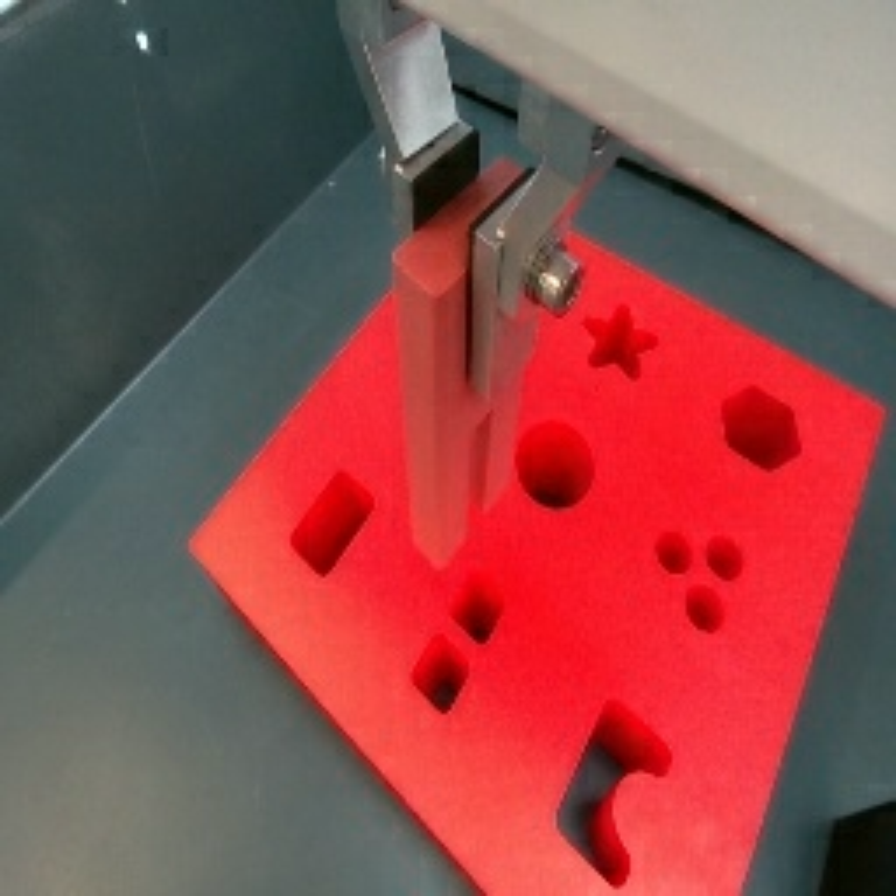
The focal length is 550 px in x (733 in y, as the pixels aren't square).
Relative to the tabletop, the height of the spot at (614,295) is 5.0 cm.
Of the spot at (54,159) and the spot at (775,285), the spot at (775,285) is lower.
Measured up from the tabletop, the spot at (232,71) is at 8.0 cm.
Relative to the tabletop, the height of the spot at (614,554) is 5.0 cm.
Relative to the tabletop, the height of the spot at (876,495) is 0.0 cm.
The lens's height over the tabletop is 26.0 cm.
